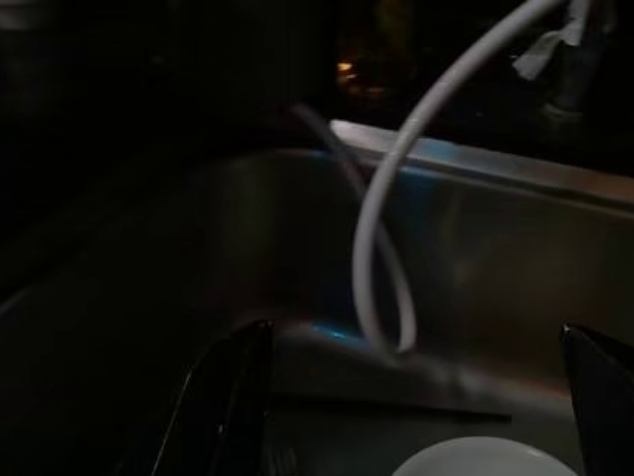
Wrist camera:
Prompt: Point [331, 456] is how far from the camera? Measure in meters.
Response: 0.435m

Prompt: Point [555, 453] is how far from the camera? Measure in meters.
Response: 0.430m

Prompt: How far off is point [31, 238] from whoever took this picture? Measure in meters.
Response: 0.320m

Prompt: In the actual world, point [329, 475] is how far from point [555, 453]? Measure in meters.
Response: 0.171m

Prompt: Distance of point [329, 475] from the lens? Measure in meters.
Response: 0.424m

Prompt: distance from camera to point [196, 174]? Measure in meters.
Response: 0.420m

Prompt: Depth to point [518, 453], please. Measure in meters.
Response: 0.399m

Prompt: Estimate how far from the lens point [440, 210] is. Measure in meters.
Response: 0.416m

